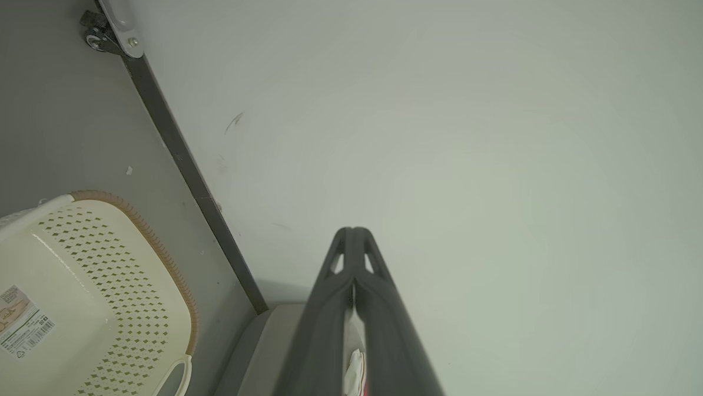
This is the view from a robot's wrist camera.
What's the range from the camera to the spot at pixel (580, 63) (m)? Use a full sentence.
The spot at pixel (580, 63) appears at a camera distance of 0.439 metres.
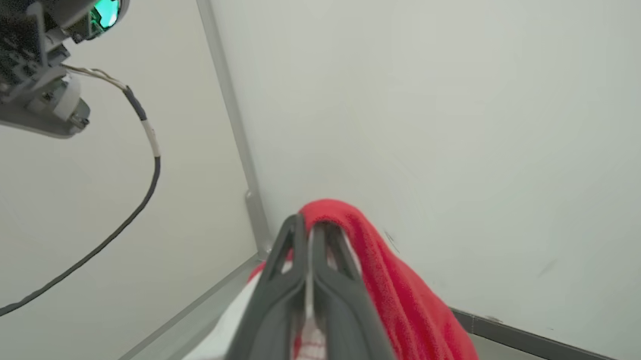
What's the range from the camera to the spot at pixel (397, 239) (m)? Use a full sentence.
The spot at pixel (397, 239) appears at a camera distance of 0.697 metres.
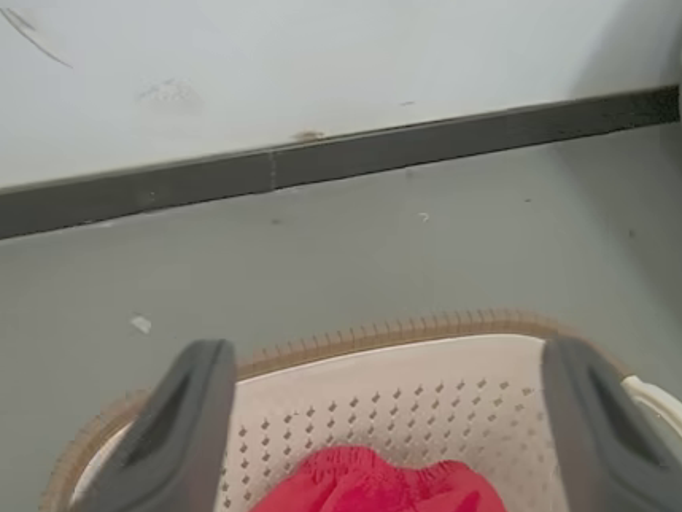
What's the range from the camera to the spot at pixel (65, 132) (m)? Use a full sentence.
The spot at pixel (65, 132) appears at a camera distance of 0.579 metres.
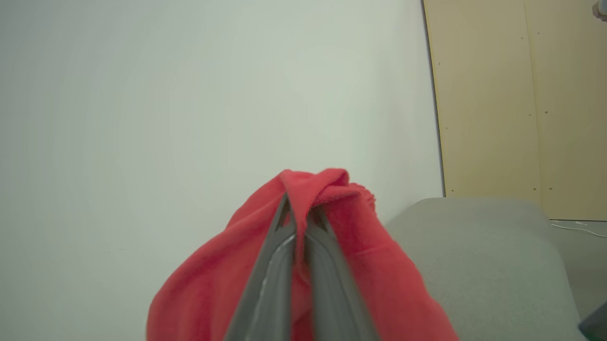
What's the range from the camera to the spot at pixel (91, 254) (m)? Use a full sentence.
The spot at pixel (91, 254) appears at a camera distance of 0.363 metres.
